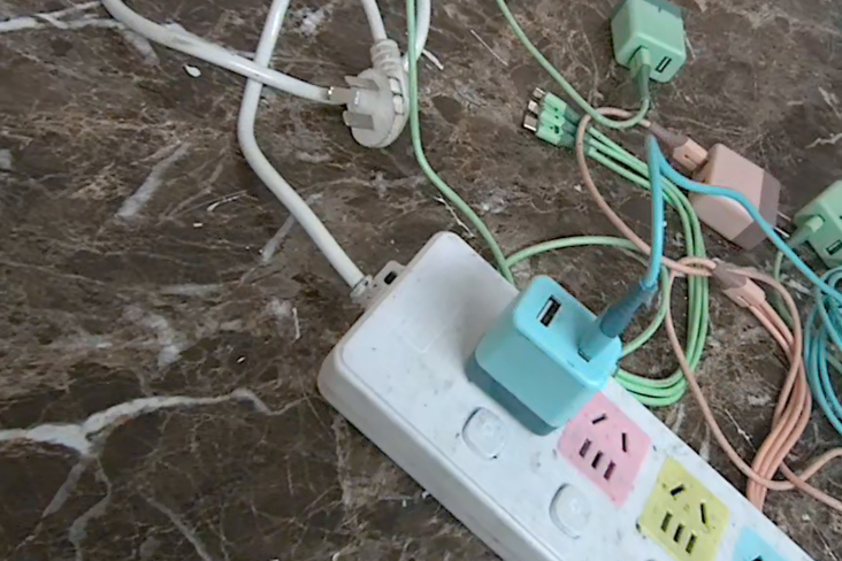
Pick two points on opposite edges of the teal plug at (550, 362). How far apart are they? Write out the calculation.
Physical size ≈ 4.0 cm
Opposite edges: (498, 317), (591, 398)
Size in the image = √((591 - 498)² + (398 - 317)²) = 123 px
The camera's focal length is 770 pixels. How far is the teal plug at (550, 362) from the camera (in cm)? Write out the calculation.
Distance = focal length × physical size / size in the image = 770 × 4.0 / 123 = 25.0 cm
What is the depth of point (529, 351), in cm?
26.1
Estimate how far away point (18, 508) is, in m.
0.235
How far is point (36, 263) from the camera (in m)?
0.270
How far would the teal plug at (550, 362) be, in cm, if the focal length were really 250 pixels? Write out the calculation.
Distance = focal length × physical size / size in the image = 250 × 4.0 / 123 = 8.1 cm
